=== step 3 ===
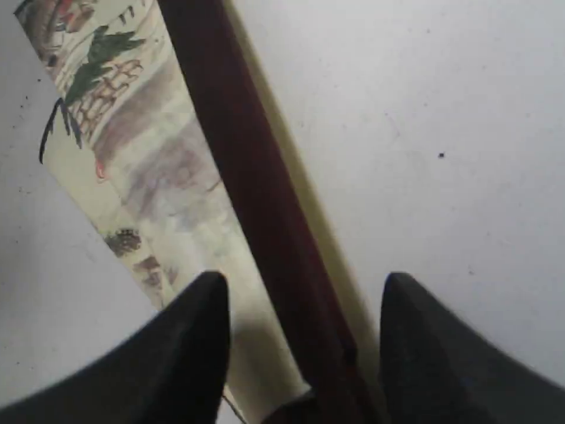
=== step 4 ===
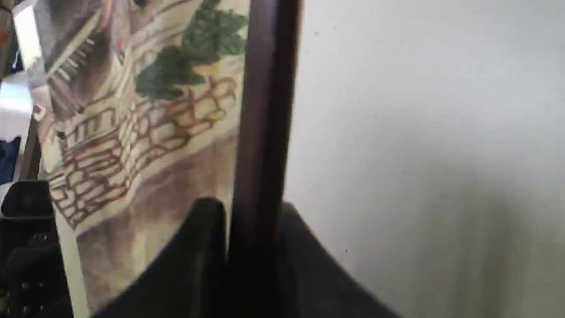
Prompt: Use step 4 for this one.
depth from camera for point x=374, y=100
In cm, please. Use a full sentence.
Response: The distance from the camera to point x=374, y=100 is 30.5 centimetres.

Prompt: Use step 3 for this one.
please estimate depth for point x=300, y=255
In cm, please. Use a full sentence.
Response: Looking through the camera, point x=300, y=255 is about 13.5 centimetres away.

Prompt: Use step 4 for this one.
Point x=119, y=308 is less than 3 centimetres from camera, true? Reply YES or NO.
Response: NO

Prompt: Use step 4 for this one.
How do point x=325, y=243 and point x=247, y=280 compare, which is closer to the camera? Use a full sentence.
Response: Of the two, point x=325, y=243 and point x=247, y=280, the one nearest the camera is point x=247, y=280.

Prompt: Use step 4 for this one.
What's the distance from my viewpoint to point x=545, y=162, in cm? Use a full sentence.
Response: From where the picture was taken, point x=545, y=162 is about 22.0 centimetres away.

